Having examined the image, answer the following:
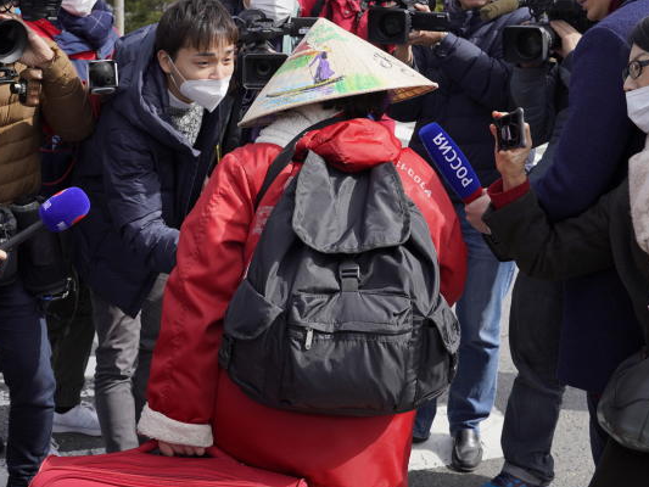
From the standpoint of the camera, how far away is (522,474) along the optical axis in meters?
3.48

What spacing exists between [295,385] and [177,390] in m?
0.34

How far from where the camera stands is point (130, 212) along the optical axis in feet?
9.70

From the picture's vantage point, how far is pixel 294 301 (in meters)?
1.70

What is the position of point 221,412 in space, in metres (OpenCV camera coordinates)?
(-0.24, 0.38, 1.93)

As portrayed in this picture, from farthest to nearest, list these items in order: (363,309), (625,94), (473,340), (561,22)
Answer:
(473,340)
(561,22)
(625,94)
(363,309)

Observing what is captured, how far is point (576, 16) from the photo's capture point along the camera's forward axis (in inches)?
118

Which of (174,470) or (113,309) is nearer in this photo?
(174,470)

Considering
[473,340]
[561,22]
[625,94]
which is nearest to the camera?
[625,94]

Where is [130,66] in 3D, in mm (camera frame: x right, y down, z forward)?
(-702, -642, 3050)

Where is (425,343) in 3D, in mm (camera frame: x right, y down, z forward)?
(206, 207, 1777)

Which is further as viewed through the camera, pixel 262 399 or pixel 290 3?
pixel 290 3

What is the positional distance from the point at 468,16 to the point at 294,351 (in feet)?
8.66

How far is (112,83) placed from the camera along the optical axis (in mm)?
2969

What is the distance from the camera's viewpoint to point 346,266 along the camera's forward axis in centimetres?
175

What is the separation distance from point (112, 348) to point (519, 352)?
1580 mm

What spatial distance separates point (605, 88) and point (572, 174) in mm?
243

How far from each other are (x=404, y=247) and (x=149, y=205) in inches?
56.8

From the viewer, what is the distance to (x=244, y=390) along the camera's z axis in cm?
180

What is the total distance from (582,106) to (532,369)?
1.32 m

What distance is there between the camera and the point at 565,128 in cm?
244

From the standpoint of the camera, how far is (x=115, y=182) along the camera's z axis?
2.97 m

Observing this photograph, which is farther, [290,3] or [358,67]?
[290,3]
